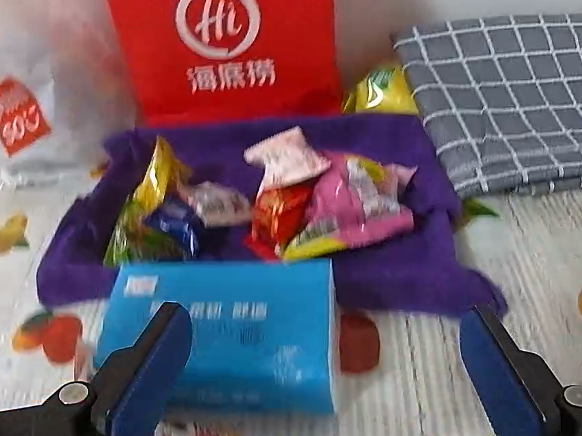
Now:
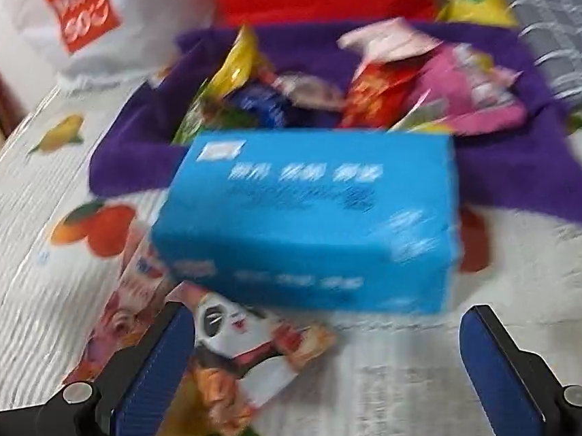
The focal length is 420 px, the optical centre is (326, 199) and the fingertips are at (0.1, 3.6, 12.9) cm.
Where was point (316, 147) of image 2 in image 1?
[216, 283]
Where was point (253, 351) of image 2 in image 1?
out of view
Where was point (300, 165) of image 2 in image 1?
[203, 304]
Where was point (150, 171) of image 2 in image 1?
[88, 287]
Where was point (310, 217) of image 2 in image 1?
[214, 349]
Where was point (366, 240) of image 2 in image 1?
[259, 369]
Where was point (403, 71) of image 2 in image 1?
[297, 193]
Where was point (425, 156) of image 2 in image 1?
[308, 288]
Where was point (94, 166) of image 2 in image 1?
[40, 281]
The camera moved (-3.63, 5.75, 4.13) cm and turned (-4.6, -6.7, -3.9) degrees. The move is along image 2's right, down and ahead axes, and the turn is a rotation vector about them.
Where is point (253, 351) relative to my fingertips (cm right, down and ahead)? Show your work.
In image 1: out of view, so can't triangulate
Estimated depth ≈ 16.8 cm
Right of the camera ≈ -3.1 cm
Down from the camera ≈ 6.4 cm
Offset = (right, down, depth) - fingertips = (-3.1, 6.4, 16.8) - (0.1, 3.6, 12.9) = (-3.2, 2.8, 3.9) cm
Would closing now pinch that exact spot? no
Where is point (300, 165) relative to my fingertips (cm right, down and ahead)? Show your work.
In image 1: (203, 304)
Lens distortion: small
Without the rotation = (203, 304) rotated by (4.6, 6.7, 3.9) degrees = (251, 260)
Shift in y = 260 - 165 = 95 px
Pixels from centre = 260 - 199 = 61 px
Depth = (focal length · move down - pixels from centre · move ahead) / shift = (420 · 5.75 - 61 · 4.13) / 95 = (2415 - 251.93) / 95 = 2163.07 / 95 = 22.8 cm
Right of the camera = (x - centre x) · depth / focal length = (300 - 326) · 22.8 / 420 = -1.4 cm
Down from the camera = (y - centre y) · depth / focal length = (165 - 199) · 22.8 / 420 = -1.8 cm
Offset = (right, down, depth) - fingertips = (-1.4, -1.8, 22.8) - (0.1, 3.6, 12.9) = (-1.5, -5.4, 9.9) cm
Would closing now pinch that exact spot? no
